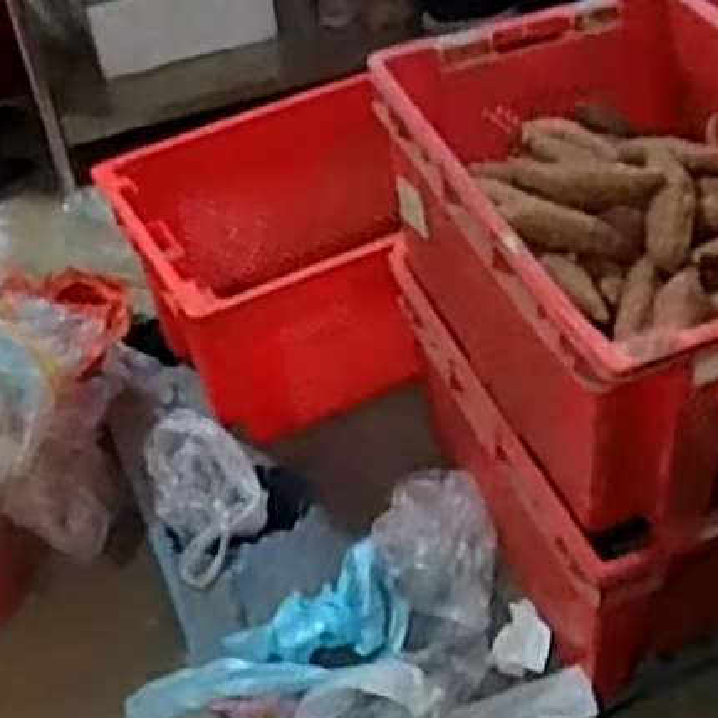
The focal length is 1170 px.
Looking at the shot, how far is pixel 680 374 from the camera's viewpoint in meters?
1.062

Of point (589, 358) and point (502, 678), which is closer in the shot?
point (589, 358)

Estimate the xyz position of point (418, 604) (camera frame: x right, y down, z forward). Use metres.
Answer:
(0.075, 0.311, 1.489)

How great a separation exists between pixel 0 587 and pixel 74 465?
0.773ft

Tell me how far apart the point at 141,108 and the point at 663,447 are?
1770 millimetres

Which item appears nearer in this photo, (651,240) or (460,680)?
(651,240)

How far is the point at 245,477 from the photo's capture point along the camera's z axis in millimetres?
1727

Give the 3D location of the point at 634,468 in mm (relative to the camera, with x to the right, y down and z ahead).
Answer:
(269, 107, 1145)

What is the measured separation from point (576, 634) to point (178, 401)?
31.83 inches

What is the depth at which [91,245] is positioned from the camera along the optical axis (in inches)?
94.33

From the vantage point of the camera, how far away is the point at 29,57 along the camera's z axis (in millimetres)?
2364

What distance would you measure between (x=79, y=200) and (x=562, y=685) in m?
1.454

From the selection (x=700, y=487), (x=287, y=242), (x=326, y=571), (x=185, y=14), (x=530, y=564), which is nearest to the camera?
(x=700, y=487)

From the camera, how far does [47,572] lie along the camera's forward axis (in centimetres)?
181.6

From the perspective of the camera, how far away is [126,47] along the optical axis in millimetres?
2524

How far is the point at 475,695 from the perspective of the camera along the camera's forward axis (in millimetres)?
1441

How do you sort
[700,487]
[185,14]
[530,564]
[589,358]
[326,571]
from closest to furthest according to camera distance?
[589,358] < [700,487] < [530,564] < [326,571] < [185,14]

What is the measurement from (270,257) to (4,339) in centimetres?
60.3

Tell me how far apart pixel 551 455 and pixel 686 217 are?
293 mm

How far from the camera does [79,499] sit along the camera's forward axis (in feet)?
5.282

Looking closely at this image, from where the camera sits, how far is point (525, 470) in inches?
52.13

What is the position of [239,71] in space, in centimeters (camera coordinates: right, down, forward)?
(-26.5, -63.6, 259.3)

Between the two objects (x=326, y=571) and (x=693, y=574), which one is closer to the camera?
(x=693, y=574)
